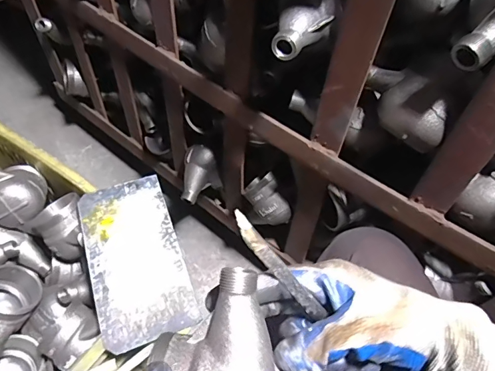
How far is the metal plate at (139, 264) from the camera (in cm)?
57.0
